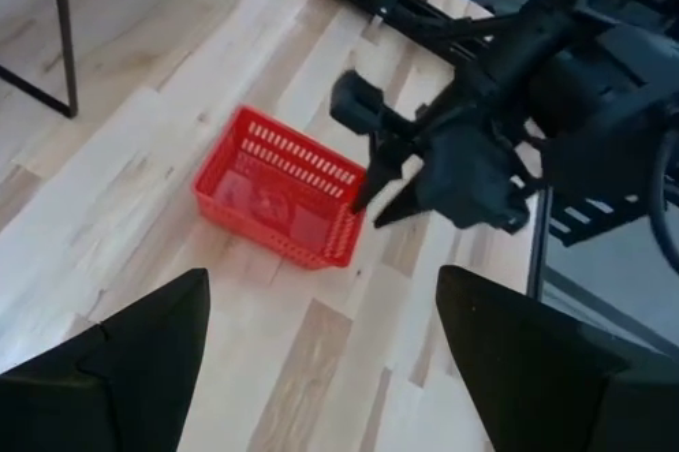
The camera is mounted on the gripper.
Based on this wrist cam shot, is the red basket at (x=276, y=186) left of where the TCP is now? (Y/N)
Y
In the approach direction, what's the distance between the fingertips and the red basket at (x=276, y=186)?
About 35.3 cm along the axis.
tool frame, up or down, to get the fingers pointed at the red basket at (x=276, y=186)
You'd move down.
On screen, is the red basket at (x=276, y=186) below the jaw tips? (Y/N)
N.
